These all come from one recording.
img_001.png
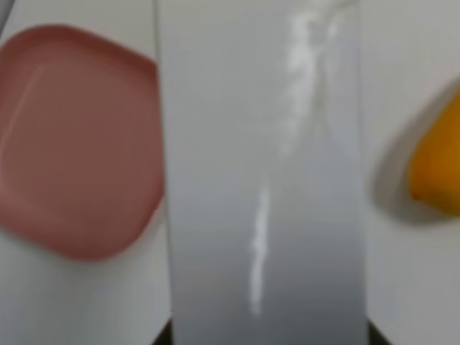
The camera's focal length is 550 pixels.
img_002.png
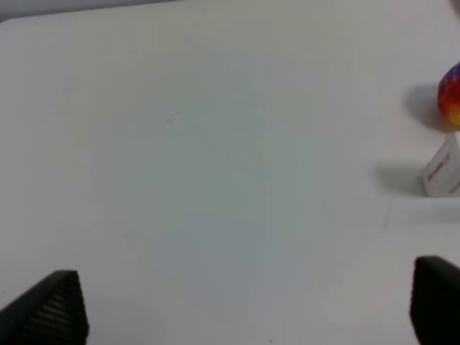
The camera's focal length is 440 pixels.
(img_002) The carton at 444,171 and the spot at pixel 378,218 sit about 6.9 cm from each other.
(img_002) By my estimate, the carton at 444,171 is 38.5 cm from the camera.
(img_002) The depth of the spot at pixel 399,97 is 48.3 cm.
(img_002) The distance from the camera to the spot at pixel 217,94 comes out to 49.5 cm.
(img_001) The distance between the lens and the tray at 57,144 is 34.6 cm.
